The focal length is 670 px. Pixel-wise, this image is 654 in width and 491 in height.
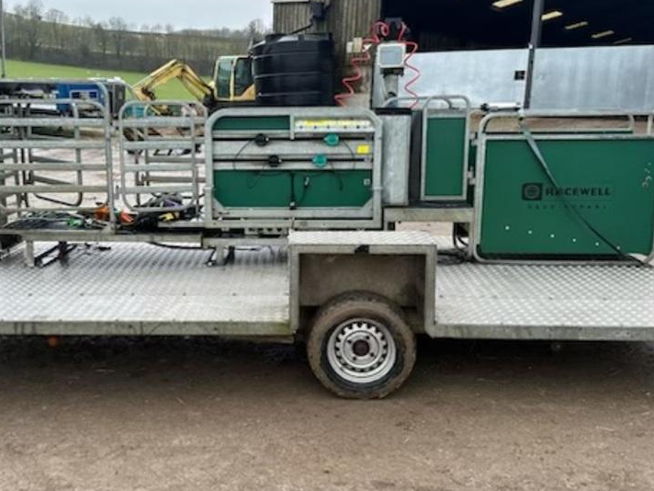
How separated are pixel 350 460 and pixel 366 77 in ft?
12.0

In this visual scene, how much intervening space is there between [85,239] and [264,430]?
2254mm

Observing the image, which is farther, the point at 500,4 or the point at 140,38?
the point at 140,38

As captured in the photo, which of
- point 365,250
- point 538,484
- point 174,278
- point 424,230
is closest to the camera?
point 538,484

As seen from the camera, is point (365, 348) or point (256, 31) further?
point (256, 31)

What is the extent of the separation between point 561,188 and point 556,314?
1291 mm

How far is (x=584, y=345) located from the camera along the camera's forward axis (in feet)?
16.9

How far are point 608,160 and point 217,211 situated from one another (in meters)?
2.96

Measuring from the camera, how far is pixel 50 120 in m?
4.80

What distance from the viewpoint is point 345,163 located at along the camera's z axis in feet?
16.5

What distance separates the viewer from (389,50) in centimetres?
556

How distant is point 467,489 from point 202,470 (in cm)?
127

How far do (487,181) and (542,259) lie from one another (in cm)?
77

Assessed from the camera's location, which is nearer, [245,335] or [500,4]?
[245,335]

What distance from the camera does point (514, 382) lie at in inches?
176

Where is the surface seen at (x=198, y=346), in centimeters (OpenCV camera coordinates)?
(-95, 75, 496)

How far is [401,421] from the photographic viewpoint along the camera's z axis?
152 inches

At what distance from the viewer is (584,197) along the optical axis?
5172 millimetres

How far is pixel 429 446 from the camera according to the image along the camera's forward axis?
3.61 metres

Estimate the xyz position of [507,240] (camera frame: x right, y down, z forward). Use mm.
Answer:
(1383, -43, 5270)

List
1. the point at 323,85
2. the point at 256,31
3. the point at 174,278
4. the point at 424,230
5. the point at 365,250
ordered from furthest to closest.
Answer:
1. the point at 256,31
2. the point at 424,230
3. the point at 323,85
4. the point at 174,278
5. the point at 365,250

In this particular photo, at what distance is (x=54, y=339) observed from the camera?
13.6 ft

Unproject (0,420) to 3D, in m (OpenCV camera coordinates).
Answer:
(-1.88, 1.01, 3.78)
